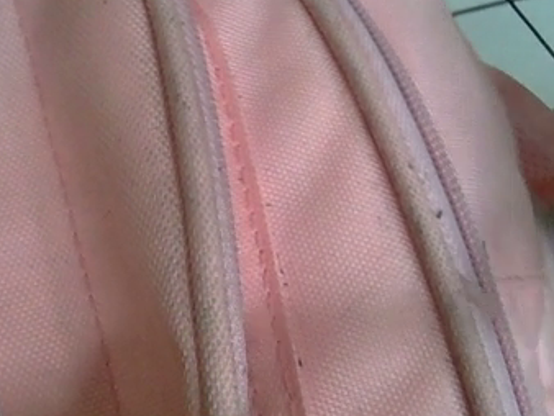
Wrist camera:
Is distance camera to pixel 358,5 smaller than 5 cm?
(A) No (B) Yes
(A) No

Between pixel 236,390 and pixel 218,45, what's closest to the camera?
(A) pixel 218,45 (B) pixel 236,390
(B) pixel 236,390

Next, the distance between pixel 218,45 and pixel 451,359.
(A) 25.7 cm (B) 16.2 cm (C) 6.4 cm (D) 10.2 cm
(C) 6.4 cm

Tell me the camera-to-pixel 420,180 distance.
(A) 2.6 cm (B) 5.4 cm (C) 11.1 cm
(C) 11.1 cm

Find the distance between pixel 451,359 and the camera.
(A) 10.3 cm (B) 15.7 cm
(A) 10.3 cm

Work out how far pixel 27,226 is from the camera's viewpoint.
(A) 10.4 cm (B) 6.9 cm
(A) 10.4 cm

